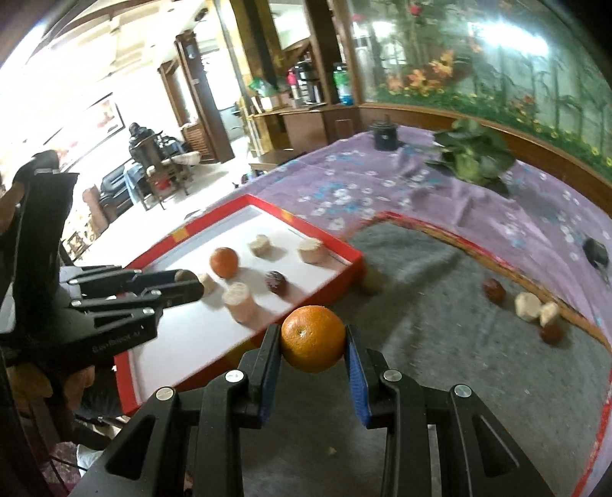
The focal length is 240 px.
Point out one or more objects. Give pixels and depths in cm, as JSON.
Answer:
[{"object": "grey felt mat", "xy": [440, 344], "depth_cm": 16.7}, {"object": "pitted peel", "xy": [313, 338], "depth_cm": 10.3}]

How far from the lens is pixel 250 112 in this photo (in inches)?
68.61

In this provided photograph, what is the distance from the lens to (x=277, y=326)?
0.115m

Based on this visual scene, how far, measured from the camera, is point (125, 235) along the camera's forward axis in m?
2.401

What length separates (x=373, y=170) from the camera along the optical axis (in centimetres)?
40.9

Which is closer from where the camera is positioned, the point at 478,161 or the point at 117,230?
the point at 478,161

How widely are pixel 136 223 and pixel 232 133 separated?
232.3cm

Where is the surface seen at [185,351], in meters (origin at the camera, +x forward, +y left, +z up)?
(0.198, 0.119, -0.077)

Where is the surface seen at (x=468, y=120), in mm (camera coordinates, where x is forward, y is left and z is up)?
(276, -280, 265)

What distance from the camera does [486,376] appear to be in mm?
136

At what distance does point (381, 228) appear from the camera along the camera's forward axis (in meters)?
0.274

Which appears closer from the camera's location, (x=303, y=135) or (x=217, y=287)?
(x=217, y=287)

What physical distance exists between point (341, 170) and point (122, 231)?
11.273 ft

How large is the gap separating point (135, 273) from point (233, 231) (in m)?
0.194

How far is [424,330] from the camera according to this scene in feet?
0.590

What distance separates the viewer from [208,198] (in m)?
2.378

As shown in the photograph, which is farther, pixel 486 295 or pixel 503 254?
pixel 503 254

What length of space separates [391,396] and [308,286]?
166 mm
